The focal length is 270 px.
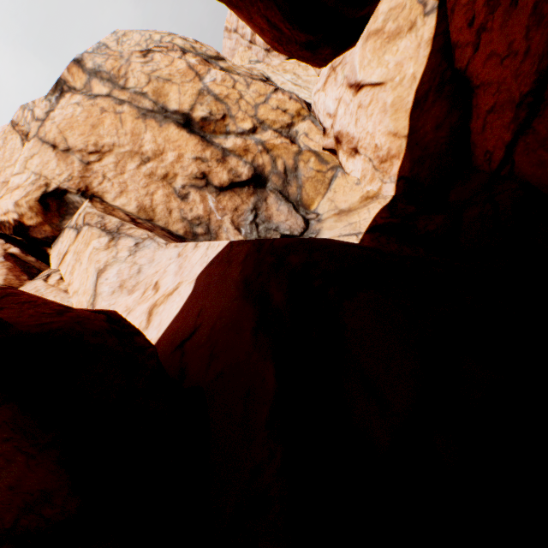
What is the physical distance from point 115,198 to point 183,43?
12613mm

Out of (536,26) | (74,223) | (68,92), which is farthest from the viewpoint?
(68,92)

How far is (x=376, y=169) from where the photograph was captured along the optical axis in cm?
1348

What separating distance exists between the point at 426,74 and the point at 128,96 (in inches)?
609

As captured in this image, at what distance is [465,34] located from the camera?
9641 mm

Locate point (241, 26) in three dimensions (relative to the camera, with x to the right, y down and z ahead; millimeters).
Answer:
(-3651, -28187, 31156)

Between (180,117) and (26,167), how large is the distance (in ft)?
27.5

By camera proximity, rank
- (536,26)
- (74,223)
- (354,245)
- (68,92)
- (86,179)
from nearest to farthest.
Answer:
(354,245) < (536,26) < (74,223) < (86,179) < (68,92)

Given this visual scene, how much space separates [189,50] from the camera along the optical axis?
1836 cm

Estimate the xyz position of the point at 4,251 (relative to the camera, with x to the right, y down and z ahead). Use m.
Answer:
(-12.83, -1.08, 13.05)

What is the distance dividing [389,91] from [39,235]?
18554 millimetres

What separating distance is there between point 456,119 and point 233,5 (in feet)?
33.3

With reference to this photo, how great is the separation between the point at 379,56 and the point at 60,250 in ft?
57.1

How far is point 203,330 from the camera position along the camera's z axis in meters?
4.78

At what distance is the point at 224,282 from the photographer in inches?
212

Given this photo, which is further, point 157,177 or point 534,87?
point 157,177

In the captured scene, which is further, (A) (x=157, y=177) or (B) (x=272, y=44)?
(A) (x=157, y=177)

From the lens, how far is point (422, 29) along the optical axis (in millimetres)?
11250

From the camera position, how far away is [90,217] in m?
12.1

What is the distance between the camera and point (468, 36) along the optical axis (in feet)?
31.3

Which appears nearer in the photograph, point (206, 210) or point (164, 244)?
point (164, 244)

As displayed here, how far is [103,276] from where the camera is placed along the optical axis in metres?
9.46

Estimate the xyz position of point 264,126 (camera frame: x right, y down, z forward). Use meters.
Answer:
(-0.58, -8.76, 16.25)
